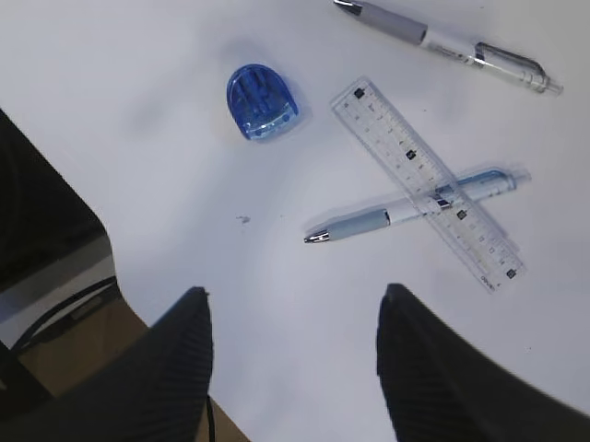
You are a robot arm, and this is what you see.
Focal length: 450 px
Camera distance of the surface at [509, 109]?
28.5cm.
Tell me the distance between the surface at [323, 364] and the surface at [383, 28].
22.3cm.
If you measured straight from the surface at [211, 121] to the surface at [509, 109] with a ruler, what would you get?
18.5cm.
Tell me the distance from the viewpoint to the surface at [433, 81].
27.9cm.
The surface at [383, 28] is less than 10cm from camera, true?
No.
